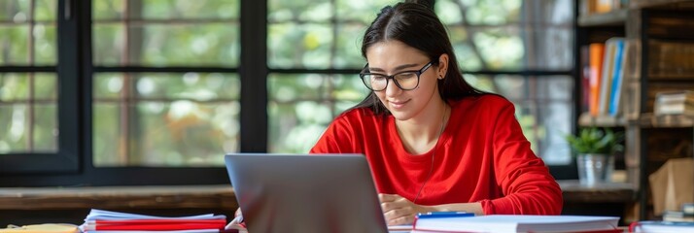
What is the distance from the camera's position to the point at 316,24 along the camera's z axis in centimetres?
401

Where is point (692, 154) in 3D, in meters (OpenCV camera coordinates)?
(1.30, 0.14, 4.01)

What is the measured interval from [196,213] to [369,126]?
1.30 meters

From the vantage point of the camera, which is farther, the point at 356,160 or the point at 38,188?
the point at 38,188

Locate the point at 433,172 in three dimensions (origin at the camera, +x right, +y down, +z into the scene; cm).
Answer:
(20, 13, 249)

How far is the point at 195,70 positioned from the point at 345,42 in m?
0.58

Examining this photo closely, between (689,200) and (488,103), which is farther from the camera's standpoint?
(689,200)

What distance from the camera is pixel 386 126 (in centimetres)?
261

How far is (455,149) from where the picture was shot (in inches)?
99.3

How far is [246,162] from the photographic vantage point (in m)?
1.87

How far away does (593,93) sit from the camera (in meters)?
4.09

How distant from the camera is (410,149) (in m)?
2.57

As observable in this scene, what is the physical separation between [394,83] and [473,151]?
0.28 meters

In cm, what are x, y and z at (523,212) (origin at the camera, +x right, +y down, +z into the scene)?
(37, 20, 220)

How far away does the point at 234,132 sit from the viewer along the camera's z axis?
398 centimetres

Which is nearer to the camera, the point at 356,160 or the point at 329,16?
the point at 356,160

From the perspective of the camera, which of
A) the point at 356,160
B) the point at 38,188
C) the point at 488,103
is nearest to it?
the point at 356,160

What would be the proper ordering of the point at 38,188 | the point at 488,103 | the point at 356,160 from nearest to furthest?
the point at 356,160, the point at 488,103, the point at 38,188

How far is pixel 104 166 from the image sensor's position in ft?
12.8

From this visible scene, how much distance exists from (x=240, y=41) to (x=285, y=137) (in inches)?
15.7

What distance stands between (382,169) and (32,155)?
1.76 meters

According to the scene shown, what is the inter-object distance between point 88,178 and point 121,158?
0.13m

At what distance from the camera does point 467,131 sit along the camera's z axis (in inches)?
99.8
